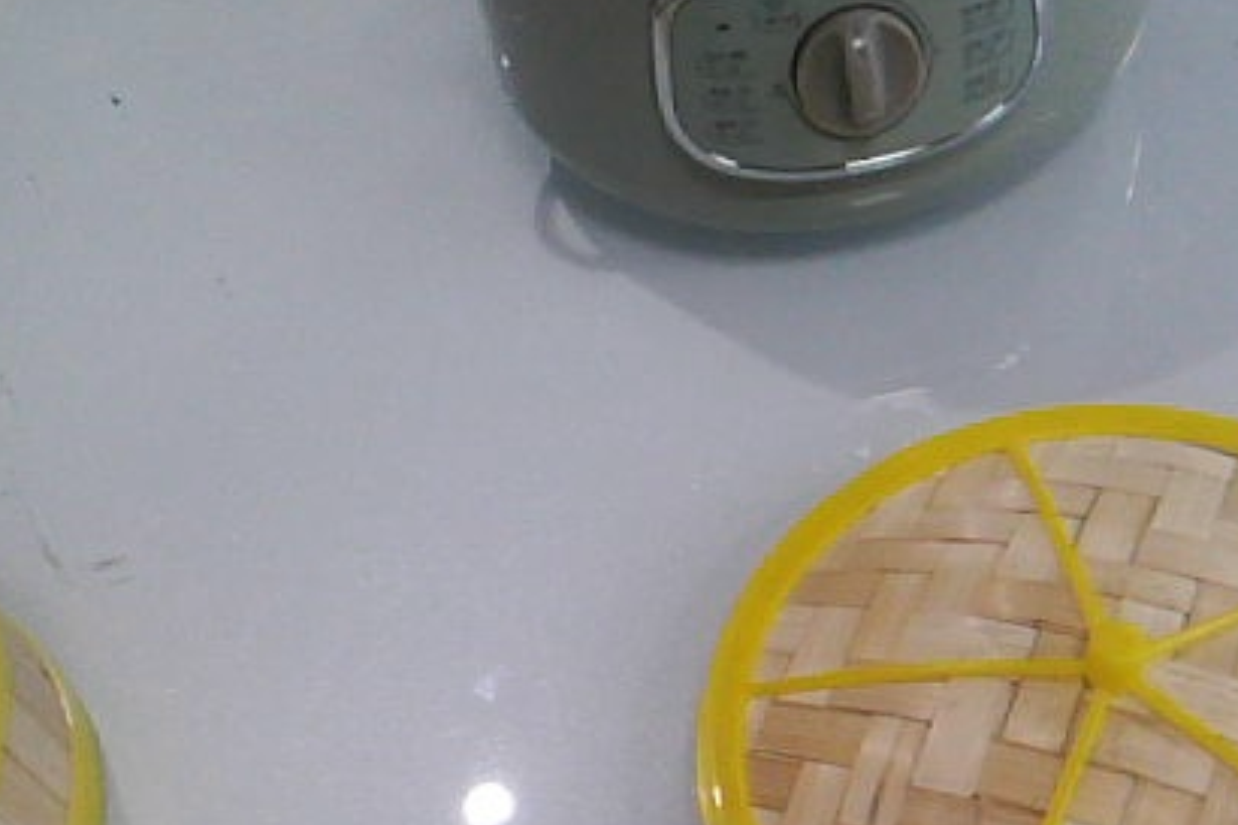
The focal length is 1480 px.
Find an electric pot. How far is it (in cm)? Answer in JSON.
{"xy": [771, 74], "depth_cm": 45.7}
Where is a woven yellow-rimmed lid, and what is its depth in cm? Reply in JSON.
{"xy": [1079, 648], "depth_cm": 38.2}
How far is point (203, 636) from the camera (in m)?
0.47
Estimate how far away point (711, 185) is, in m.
0.50
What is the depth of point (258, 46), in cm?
66.4
